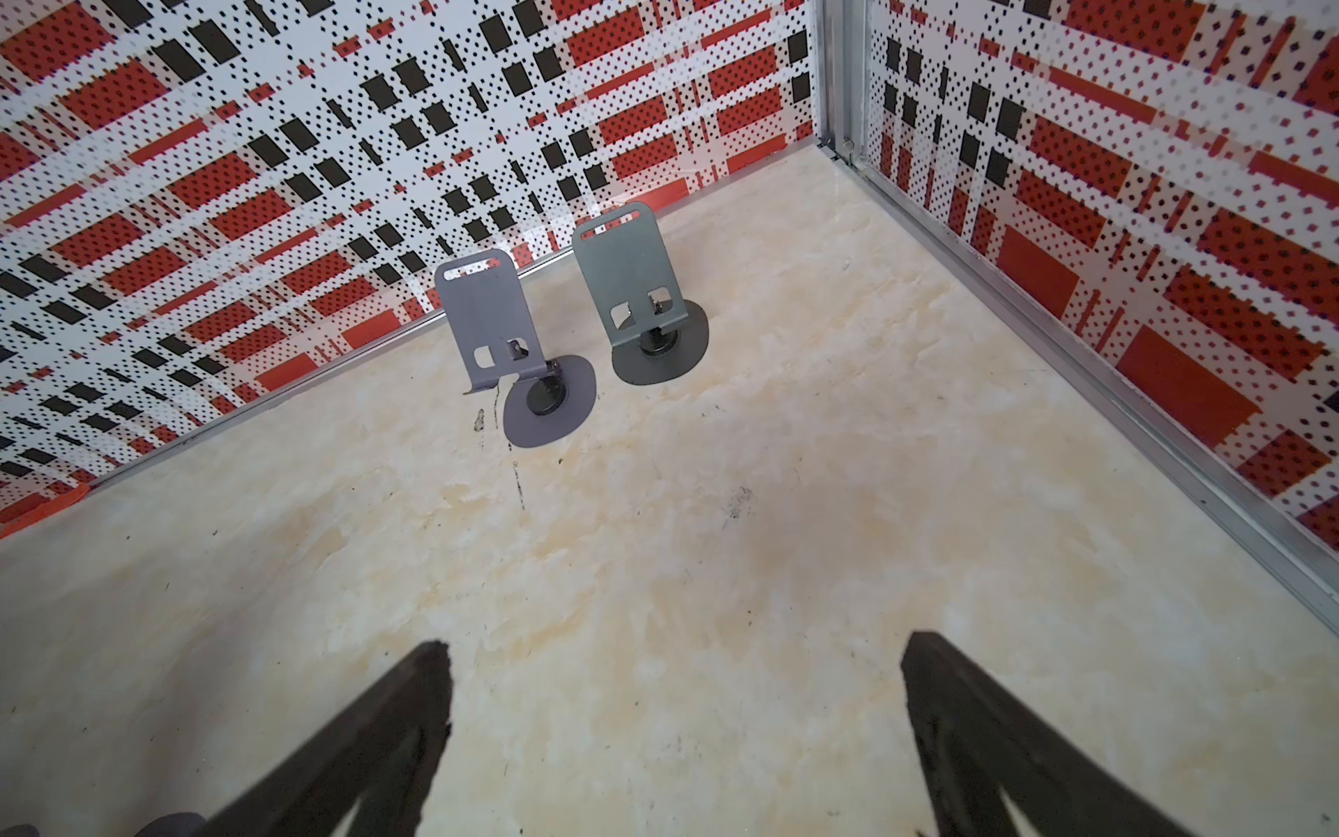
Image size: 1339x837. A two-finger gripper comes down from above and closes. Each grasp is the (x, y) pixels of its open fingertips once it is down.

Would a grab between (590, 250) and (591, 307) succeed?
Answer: Yes

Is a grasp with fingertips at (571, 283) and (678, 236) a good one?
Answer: Yes

